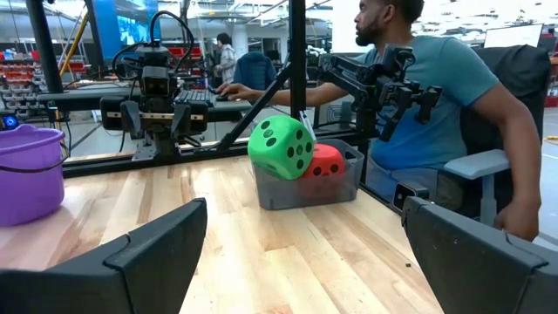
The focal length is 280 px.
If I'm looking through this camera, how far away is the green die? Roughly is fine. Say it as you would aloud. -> forty-two centimetres
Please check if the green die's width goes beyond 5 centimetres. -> yes
